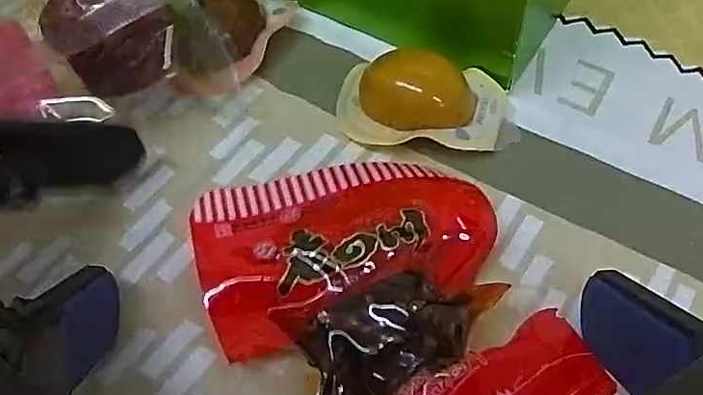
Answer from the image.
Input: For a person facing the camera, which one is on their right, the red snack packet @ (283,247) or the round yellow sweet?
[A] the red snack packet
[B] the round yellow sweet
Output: A
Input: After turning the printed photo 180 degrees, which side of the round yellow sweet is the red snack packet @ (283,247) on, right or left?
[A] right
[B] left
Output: A
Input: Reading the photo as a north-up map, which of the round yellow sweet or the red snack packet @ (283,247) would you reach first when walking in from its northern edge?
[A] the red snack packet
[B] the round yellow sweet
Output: B
